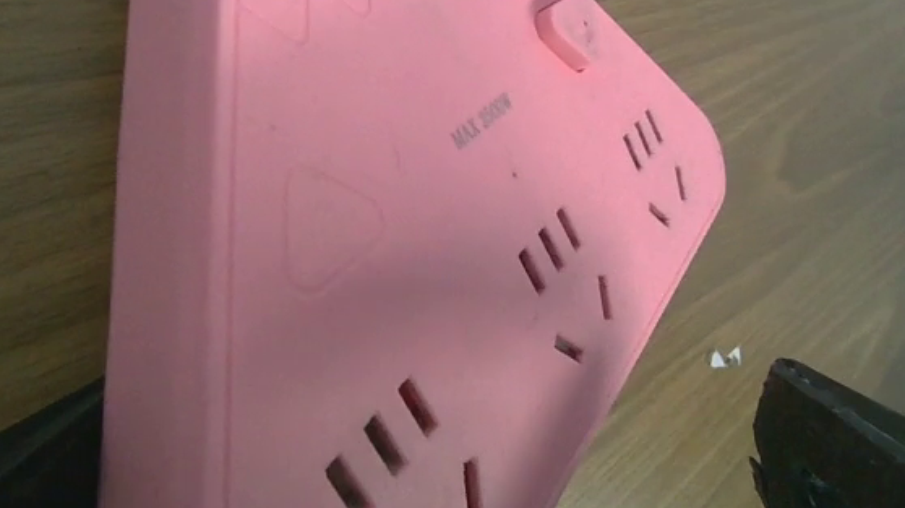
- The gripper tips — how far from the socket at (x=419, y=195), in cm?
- I estimate 3.4 centimetres.
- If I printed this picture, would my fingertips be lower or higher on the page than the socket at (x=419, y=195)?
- The fingertips are lower in the picture.
